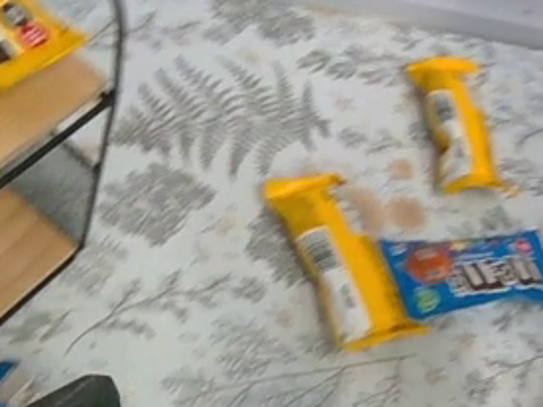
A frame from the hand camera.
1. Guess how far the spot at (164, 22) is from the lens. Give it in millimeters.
628
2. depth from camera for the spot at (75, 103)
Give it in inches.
14.7
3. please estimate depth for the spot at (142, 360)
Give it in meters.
0.500
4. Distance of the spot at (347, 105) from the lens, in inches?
25.3
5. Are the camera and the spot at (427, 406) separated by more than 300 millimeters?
yes
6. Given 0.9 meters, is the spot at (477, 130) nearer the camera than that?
yes
